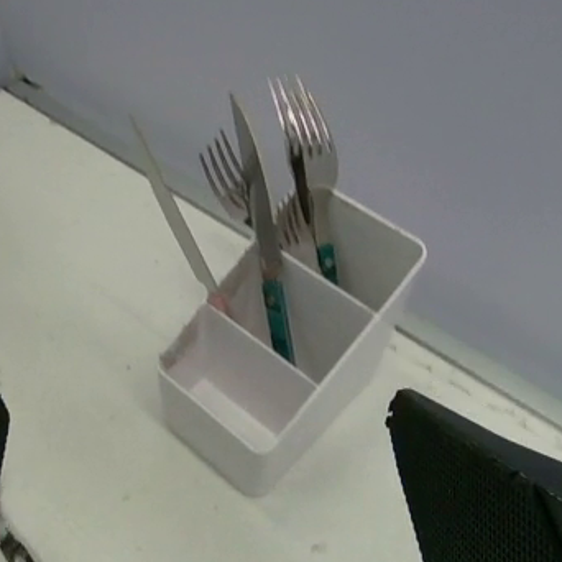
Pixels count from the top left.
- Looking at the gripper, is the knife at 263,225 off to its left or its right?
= right
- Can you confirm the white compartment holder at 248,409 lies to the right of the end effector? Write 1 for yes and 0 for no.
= 1
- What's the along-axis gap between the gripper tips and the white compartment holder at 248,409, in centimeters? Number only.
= 15.8
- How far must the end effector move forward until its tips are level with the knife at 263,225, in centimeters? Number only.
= 22.2
